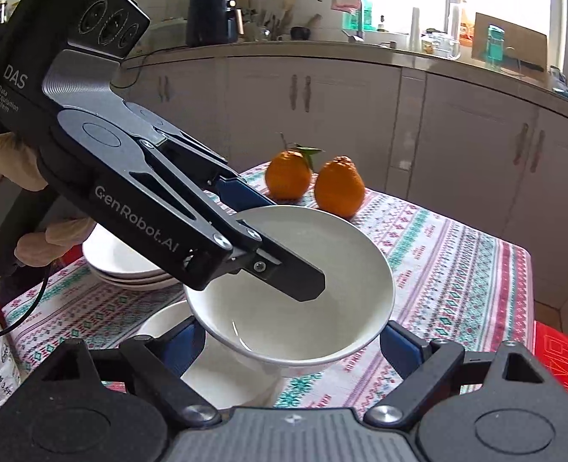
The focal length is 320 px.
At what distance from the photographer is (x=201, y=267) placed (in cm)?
9.8

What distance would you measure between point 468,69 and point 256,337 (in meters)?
0.969

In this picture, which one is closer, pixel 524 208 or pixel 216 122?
pixel 524 208

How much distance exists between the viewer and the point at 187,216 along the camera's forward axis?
0.319 ft

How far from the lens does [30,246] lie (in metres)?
0.132

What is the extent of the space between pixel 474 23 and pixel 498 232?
2.958ft

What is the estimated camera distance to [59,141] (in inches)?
3.20

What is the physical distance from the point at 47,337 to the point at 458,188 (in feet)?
3.688

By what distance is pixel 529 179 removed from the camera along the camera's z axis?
783 millimetres

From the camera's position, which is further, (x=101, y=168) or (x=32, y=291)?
(x=32, y=291)

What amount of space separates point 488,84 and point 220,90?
1.081 m

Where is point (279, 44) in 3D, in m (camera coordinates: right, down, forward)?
(-0.023, -0.702, 1.045)

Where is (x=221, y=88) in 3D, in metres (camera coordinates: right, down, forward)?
(-0.284, -0.642, 1.310)

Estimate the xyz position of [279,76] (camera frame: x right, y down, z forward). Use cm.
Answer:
(-2.3, -60.1, 113.7)

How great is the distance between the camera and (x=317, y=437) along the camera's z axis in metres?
0.048

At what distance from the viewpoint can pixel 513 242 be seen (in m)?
0.897

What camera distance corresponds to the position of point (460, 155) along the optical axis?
902mm

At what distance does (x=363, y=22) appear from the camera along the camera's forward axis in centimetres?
121.1

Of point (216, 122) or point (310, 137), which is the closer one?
point (310, 137)

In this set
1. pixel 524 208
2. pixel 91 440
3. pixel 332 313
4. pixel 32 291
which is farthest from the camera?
pixel 524 208

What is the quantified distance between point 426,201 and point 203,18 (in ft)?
4.095

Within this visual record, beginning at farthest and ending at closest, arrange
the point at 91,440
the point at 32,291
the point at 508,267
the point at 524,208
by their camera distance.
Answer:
the point at 524,208, the point at 508,267, the point at 32,291, the point at 91,440

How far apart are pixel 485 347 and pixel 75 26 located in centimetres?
41.5
